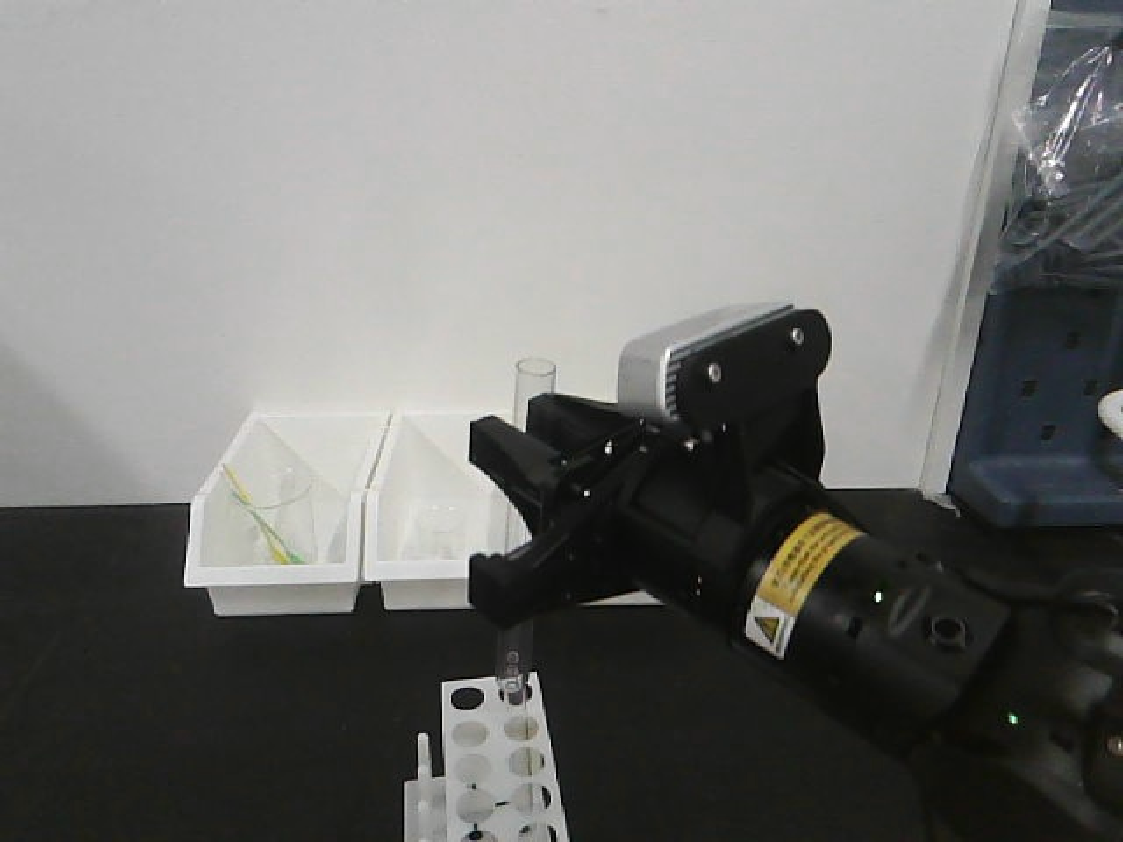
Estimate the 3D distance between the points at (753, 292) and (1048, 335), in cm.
32.4
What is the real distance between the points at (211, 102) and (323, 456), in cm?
38.4
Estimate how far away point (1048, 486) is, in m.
0.943
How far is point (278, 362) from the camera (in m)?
0.945
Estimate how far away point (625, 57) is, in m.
0.832
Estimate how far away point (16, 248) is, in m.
0.882
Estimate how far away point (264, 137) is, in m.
0.857
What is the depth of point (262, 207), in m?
0.882
